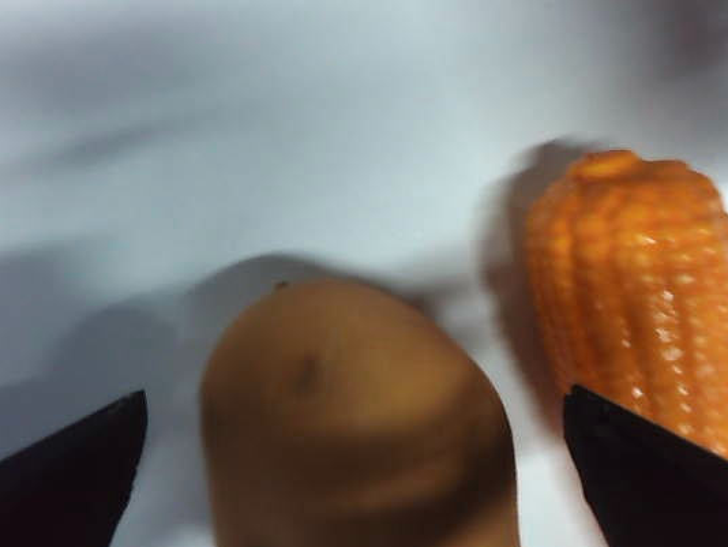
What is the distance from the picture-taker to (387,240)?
181 millimetres

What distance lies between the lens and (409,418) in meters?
0.122

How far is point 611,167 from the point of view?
15.7 cm

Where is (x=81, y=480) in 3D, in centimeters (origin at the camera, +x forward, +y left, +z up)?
(10.2, 4.7, -3.4)

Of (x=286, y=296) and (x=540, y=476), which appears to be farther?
(x=540, y=476)

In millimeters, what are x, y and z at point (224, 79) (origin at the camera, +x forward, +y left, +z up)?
(174, 39, 54)

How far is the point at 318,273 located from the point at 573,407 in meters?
0.079

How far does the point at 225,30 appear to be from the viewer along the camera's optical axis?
0.175m

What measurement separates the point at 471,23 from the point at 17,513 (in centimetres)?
17.1

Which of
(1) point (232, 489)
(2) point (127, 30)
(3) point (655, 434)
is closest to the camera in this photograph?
(3) point (655, 434)

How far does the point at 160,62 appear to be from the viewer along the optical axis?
17.1 centimetres

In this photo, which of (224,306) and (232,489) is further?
(224,306)

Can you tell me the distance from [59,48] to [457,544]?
0.513 ft

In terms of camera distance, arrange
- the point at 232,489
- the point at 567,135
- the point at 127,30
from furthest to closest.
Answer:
the point at 567,135, the point at 127,30, the point at 232,489

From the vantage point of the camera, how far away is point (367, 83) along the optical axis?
0.183 meters

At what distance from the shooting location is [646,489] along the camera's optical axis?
0.336 feet

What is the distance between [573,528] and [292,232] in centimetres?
12.5

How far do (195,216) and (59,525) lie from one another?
9.3cm

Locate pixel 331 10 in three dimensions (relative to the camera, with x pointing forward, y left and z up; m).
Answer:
(0.182, 0.009, 0.076)

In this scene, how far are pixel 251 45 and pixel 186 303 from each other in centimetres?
7.5

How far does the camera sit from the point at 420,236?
0.184 metres

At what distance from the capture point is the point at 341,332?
0.134m

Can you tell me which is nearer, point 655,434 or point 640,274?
point 655,434
